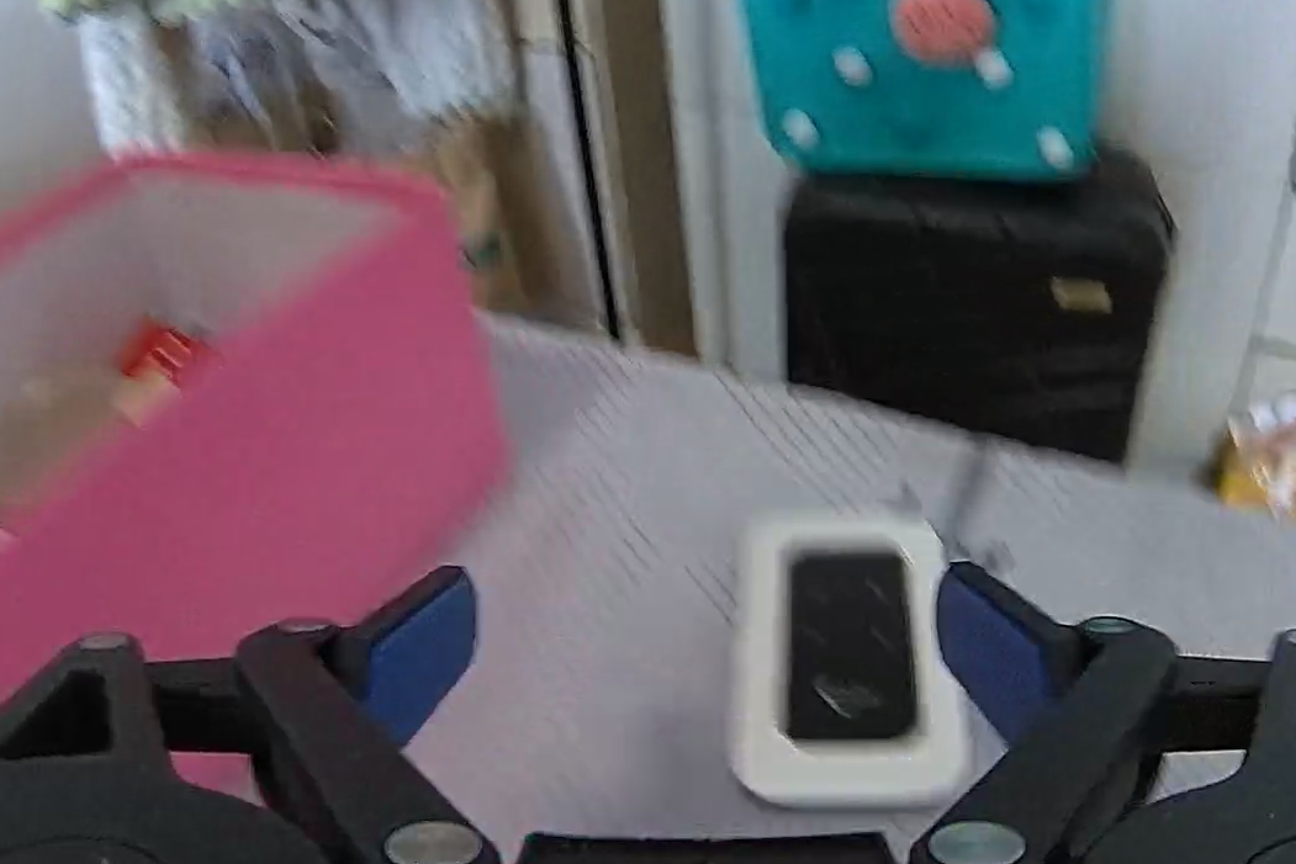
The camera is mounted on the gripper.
the black suitcase seen at (990, 307) is the destination; in depth from the camera, the pink box seen at (332, 441) goes farther
Moving the pink box seen at (332, 441) over to the black suitcase seen at (990, 307) requires a horizontal shift in the frame to the right.
Vertical direction in the photo, the pink box seen at (332, 441) to the teal bag seen at (914, 46): up.
The side of the image the teal bag seen at (914, 46) must move toward to reach the pink box seen at (332, 441) is the left.
the pink box seen at (332, 441) is the destination; in depth from the camera, the teal bag seen at (914, 46) goes closer
Given the location of the pink box seen at (332, 441), the move that brings the black card-like battery seen at (852, 674) there in camera terms is 14 cm to the left, 6 cm up and 0 cm forward.
